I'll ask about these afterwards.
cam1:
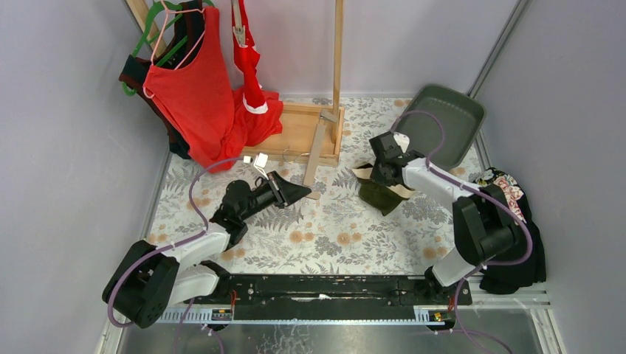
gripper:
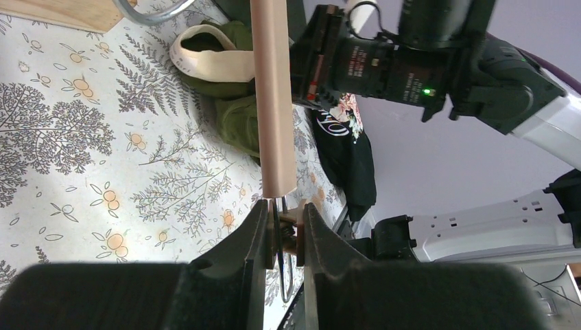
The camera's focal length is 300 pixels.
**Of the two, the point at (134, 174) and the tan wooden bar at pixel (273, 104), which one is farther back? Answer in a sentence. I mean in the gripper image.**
Between the point at (134, 174) and the tan wooden bar at pixel (273, 104), the greater distance from the camera belongs to the point at (134, 174).

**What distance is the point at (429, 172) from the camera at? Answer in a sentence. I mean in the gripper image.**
Seen from the camera, the point at (429, 172) lies at a depth of 76.0 cm.

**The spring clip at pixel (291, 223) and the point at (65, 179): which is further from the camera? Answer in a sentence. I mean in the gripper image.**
Comparing the spring clip at pixel (291, 223) with the point at (65, 179), the object at greater depth is the point at (65, 179).

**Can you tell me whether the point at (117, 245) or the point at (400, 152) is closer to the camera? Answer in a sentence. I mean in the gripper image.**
Of the point at (117, 245) and the point at (400, 152), nearest the camera position is the point at (117, 245).

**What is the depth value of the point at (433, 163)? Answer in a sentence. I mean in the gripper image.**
The point at (433, 163) has a depth from the camera of 74.9 cm.

